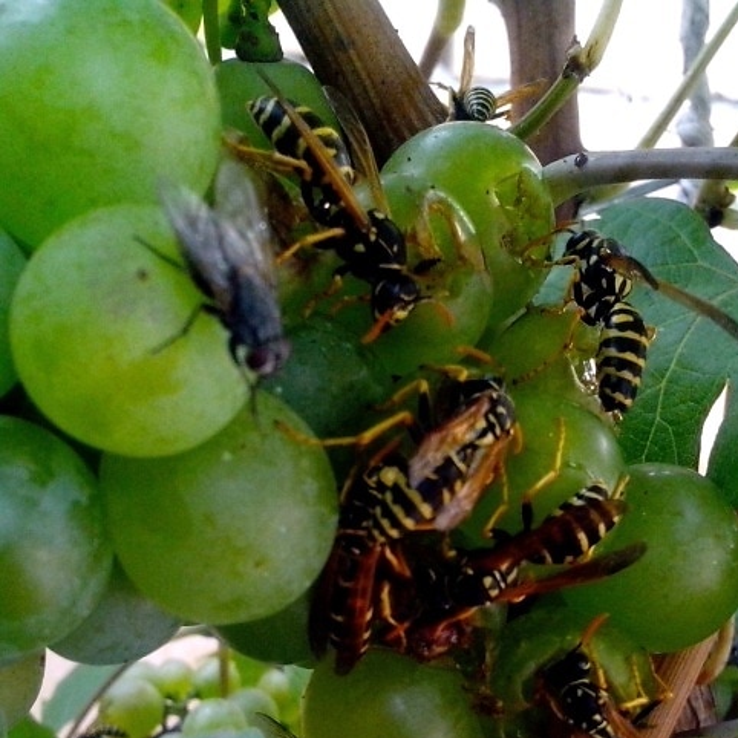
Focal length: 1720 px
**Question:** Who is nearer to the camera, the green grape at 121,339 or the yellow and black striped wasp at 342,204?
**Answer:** The green grape is closer.

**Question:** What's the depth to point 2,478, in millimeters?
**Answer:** The camera is 118 mm from point 2,478.

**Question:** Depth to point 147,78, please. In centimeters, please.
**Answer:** Point 147,78 sits about 12.3 cm away.

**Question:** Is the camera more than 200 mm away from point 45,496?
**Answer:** No.

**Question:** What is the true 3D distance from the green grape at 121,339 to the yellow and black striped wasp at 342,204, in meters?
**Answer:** About 0.030 m apart.

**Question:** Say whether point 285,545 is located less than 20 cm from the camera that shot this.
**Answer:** Yes.

